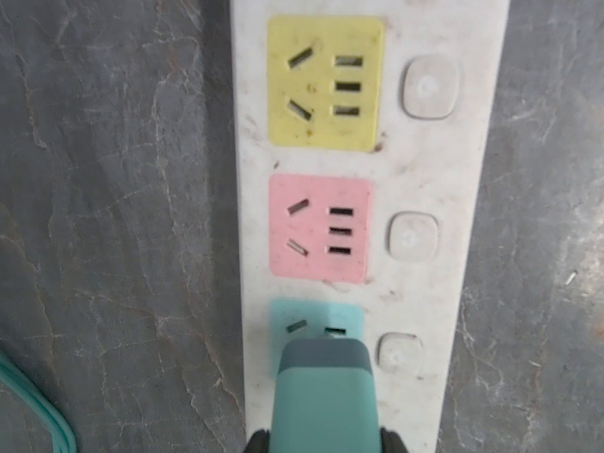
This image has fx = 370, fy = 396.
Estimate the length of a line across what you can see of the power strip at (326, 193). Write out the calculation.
True size ≈ 7.6 cm
Opposite edges: (239, 193), (476, 193)
Apparent size = 476 - 239 = 237 px
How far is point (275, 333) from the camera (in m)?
0.14
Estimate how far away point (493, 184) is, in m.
0.14
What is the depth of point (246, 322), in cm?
13.6
